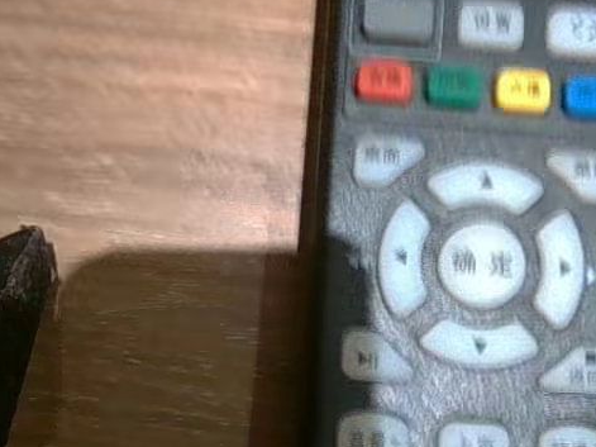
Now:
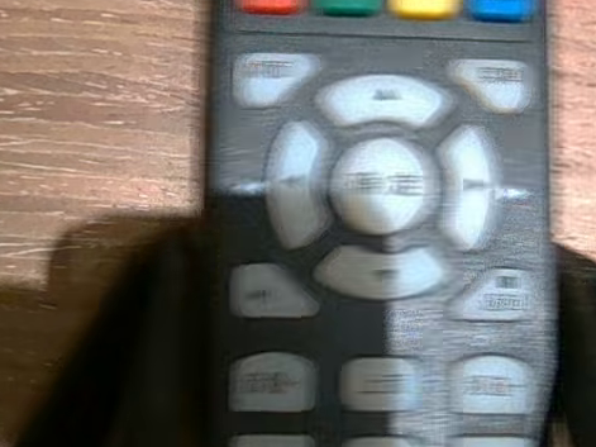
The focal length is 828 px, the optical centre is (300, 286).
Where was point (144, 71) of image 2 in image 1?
[231, 146]
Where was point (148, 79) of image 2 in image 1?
[235, 154]
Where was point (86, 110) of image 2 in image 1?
[176, 180]
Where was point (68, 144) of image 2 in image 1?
[158, 211]
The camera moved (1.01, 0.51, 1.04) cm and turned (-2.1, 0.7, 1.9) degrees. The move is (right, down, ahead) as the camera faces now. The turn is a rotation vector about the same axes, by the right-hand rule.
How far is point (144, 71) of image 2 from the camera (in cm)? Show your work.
Match in image 1: (231, 146)
Lens distortion: small
With the camera's turn undone = (231, 146) rotated by (2.1, -0.7, -1.9) degrees = (215, 117)
Shift in x = 215 − 144 = 71 px
Pixels from centre = 215 − 300 = -85 px
Depth = (focal length × move right − pixels from centre × move ahead) ÷ shift = (828 × 1.01 − (-85) × 1.04) ÷ 71 = (836.28 − (-88.4)) ÷ 71 = 924.68 ÷ 71 = 13.0 cm
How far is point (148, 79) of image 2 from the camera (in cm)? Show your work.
Match in image 1: (235, 154)
Lens distortion: small
With the camera's turn undone = (235, 154) rotated by (2.1, -0.7, -1.9) degrees = (219, 125)
Shift in x = 219 − 148 = 71 px
Pixels from centre = 219 − 300 = -81 px
Depth = (focal length × move right − pixels from centre × move ahead) ÷ shift = (828 × 1.01 − (-81) × 1.04) ÷ 71 = (836.28 − (-84.24)) ÷ 71 = 920.52 ÷ 71 = 13.0 cm
